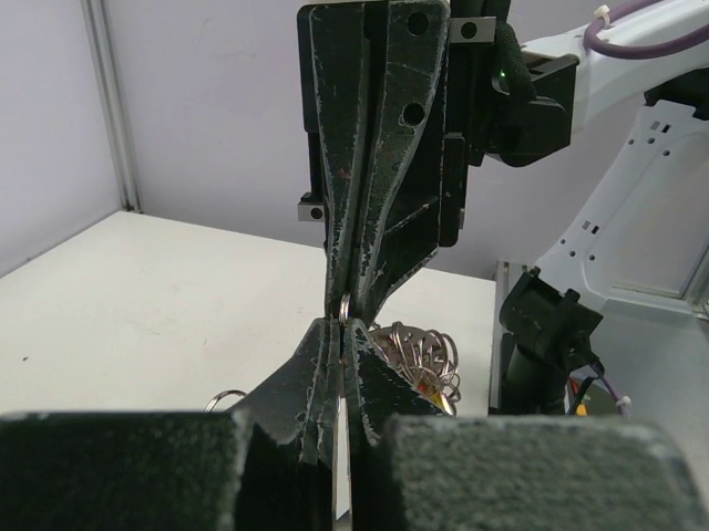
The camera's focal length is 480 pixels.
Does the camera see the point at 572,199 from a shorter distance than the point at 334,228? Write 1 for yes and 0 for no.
0
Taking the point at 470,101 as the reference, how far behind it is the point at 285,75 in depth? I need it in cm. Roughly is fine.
About 57 centimetres
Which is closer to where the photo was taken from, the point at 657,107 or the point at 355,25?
The point at 355,25
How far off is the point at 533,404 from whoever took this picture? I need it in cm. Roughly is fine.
About 52 centimetres
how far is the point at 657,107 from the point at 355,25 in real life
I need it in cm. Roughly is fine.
About 37 centimetres
